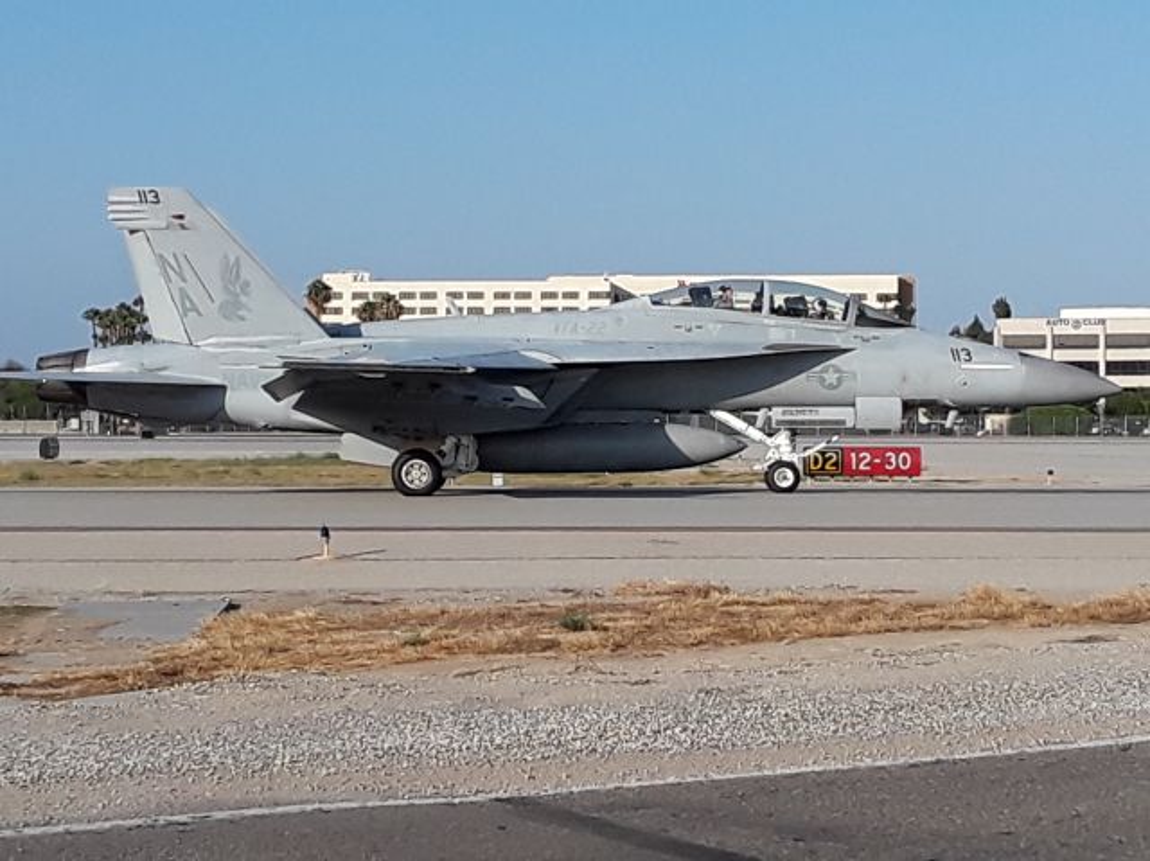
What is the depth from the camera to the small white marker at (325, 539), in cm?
1648.4
